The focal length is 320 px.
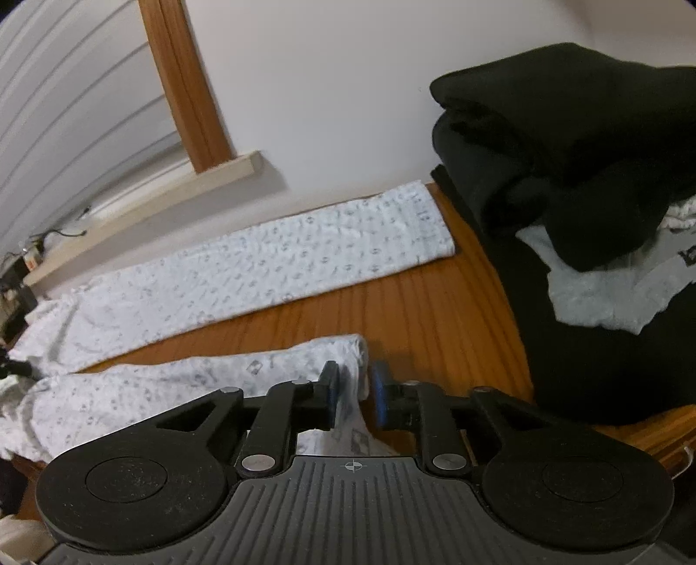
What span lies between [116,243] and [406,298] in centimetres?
56.8

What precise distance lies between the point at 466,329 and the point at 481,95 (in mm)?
180

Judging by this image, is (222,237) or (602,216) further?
(222,237)

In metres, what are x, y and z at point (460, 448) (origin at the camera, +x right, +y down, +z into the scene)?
(0.022, 0.033, 0.061)

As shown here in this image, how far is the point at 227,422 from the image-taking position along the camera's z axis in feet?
0.234

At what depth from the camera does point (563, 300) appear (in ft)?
0.552

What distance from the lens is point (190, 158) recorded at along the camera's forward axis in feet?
1.394

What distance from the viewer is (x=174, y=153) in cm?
50.6

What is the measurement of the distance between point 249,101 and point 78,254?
444 millimetres

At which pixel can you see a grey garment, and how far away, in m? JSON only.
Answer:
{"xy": [609, 286], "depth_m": 0.155}

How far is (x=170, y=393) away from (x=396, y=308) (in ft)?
0.608

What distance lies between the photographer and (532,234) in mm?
229

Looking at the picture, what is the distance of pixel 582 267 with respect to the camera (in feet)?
0.563

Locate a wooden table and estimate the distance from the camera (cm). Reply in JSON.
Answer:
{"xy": [413, 299], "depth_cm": 25.1}

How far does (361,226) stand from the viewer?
1.239 ft

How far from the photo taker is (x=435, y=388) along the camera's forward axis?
0.092 m

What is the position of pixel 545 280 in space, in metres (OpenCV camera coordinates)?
(0.128, -0.008, 0.192)

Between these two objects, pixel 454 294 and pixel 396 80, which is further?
pixel 396 80

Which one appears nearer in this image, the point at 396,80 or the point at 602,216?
the point at 602,216
